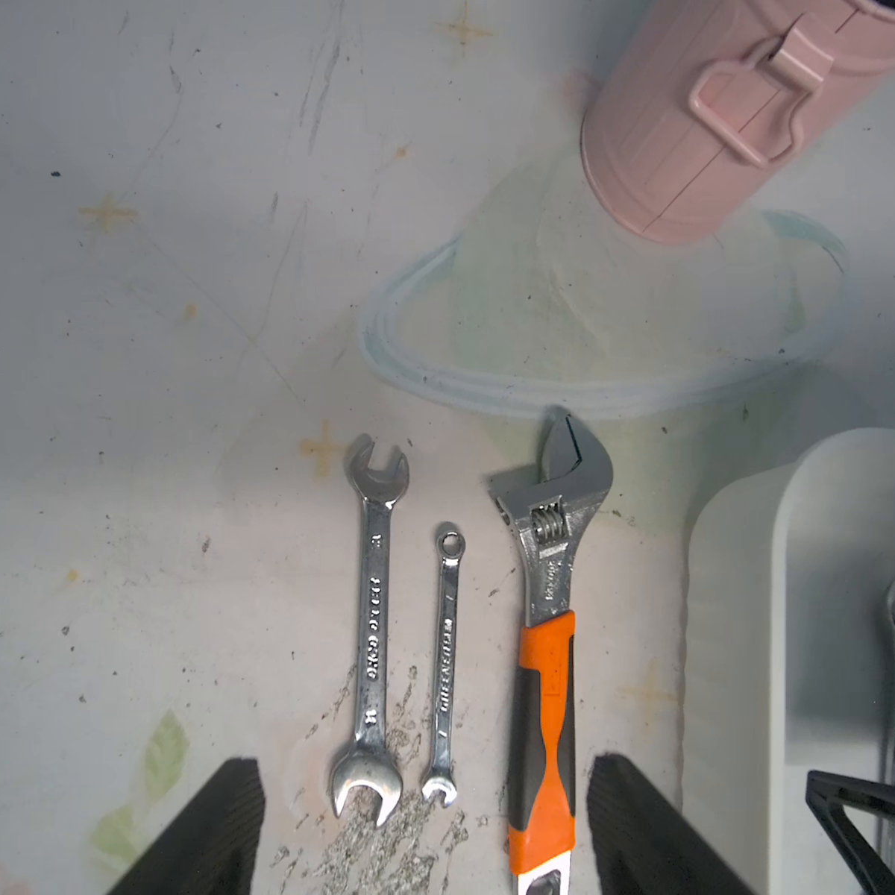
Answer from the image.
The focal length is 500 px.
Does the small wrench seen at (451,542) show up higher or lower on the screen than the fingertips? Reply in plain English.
In the camera image, the small wrench seen at (451,542) appears higher than the fingertips.
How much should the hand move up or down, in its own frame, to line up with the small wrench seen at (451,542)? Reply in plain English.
You'd move 0.043 metres down.
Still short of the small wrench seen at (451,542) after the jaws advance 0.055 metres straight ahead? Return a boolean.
true
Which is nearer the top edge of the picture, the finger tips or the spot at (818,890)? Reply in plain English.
The finger tips are nearer the top of the picture than the spot at (818,890).
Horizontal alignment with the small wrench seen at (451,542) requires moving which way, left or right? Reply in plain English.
Right, that's it.
